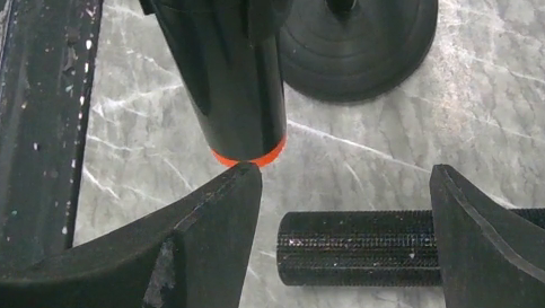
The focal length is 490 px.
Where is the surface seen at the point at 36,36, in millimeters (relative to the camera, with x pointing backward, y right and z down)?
(-359, -158, -81)

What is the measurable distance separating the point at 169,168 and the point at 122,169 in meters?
0.031

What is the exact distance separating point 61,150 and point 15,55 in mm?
78

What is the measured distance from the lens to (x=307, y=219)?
262mm

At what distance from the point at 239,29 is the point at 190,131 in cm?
19.0

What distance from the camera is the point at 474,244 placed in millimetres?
89

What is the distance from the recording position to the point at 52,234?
13.12 inches

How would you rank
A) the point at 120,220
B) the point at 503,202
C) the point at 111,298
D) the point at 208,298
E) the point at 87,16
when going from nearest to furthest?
the point at 111,298
the point at 208,298
the point at 503,202
the point at 120,220
the point at 87,16

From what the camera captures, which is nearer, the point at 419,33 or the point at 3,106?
the point at 419,33

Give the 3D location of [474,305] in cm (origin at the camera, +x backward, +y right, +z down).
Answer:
(-9.1, 3.9, 2.9)

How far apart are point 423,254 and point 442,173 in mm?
119

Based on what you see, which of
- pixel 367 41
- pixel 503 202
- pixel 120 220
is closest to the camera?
pixel 503 202

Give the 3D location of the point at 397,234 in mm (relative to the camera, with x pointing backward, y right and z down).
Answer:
(-244, 63, 41)

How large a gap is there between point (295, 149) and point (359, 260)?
0.269 feet

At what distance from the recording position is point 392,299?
0.890ft

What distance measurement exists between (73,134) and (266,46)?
9.11 inches

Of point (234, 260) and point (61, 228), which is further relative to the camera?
point (61, 228)

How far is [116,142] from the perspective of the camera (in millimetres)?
332

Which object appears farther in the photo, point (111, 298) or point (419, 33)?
point (419, 33)

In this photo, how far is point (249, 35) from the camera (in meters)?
0.138

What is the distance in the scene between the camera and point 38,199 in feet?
1.113

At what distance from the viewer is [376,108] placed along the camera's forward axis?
28.9cm

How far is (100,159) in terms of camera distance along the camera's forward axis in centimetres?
33.4
